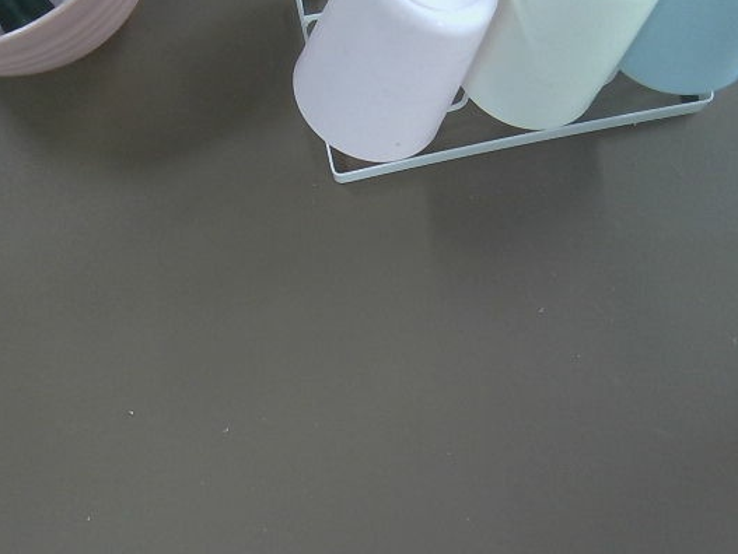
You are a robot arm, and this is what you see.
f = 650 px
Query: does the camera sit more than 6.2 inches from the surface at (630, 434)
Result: Yes
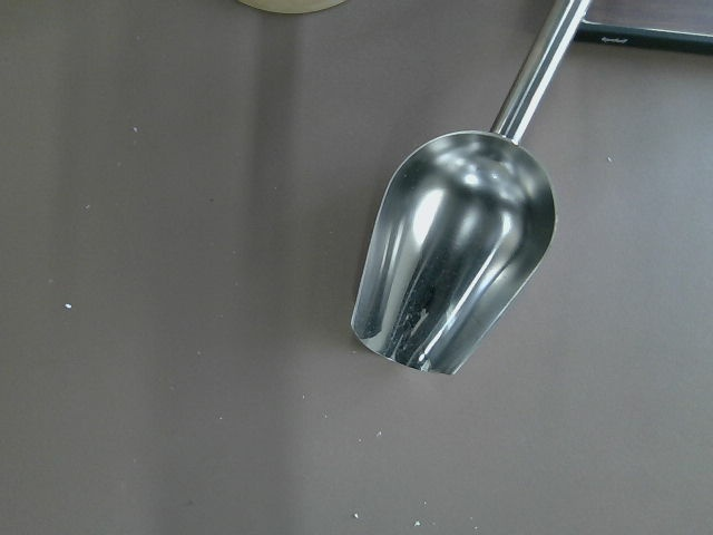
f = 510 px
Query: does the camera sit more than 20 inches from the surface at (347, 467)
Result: No
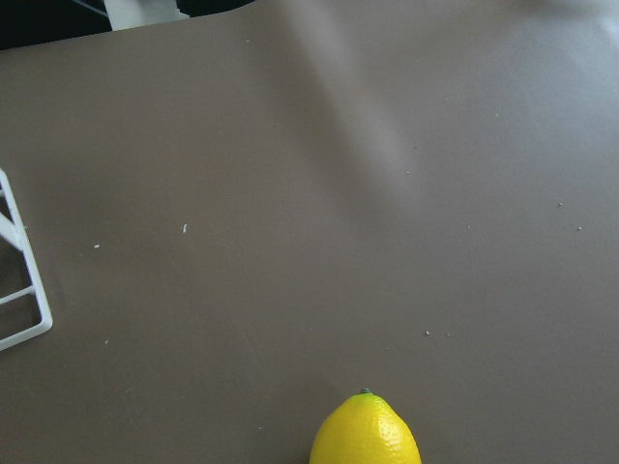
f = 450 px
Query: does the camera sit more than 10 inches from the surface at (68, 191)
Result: Yes
